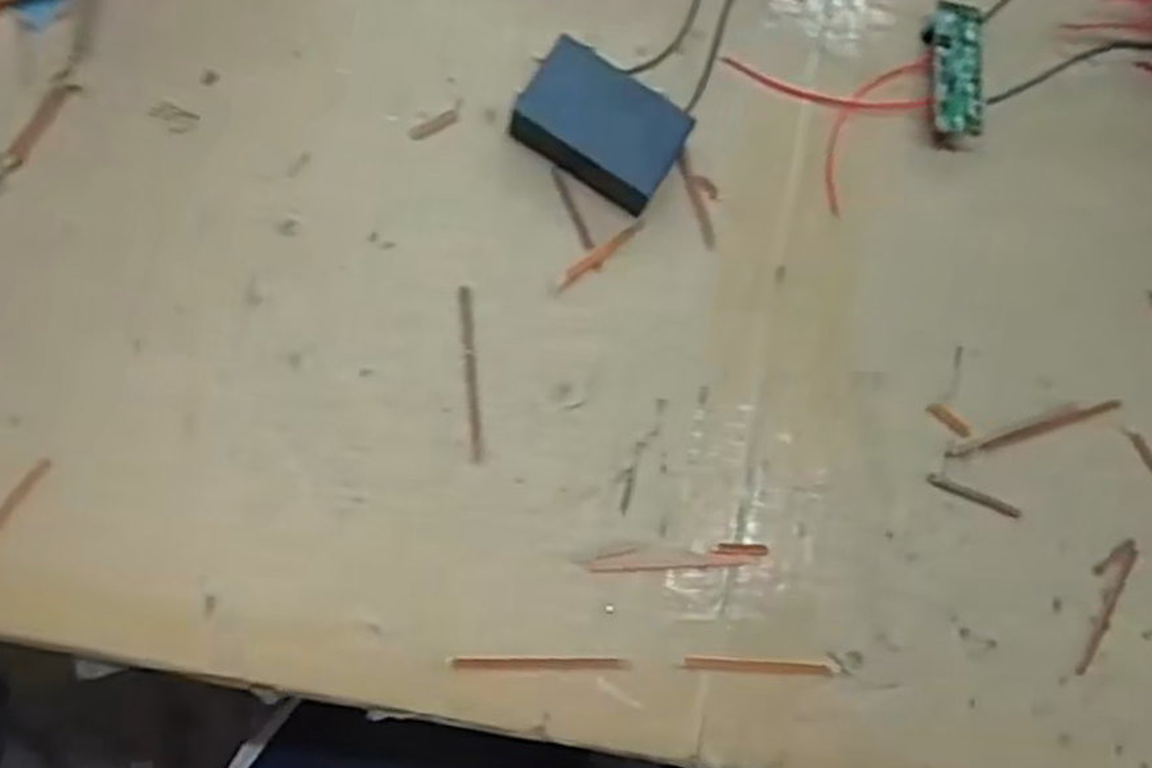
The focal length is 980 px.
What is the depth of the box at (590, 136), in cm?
29.4
